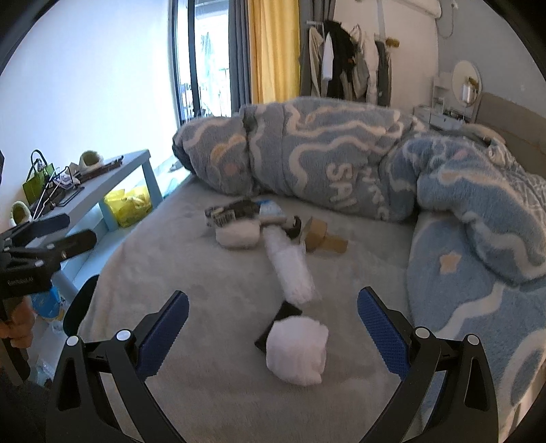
For an observer way out past the white crumpled wad and the white roll, facing the camera, which would be the background object, the white roll or the white crumpled wad?
the white crumpled wad
Would a student be correct in claiming the camera is closer to the white roll than to the white crumpled wad?
no
